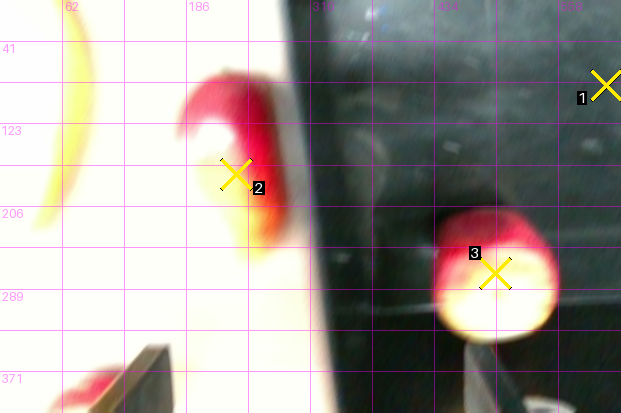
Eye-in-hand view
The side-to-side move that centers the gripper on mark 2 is 2.0 inches to the left.
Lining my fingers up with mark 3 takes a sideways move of 3.4 inches to the right.
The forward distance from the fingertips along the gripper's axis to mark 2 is 4.0 inches.
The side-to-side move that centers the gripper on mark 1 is 6.2 inches to the right.
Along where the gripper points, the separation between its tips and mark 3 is 3.9 inches.
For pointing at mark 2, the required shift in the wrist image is up.
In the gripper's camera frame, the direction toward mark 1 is up.
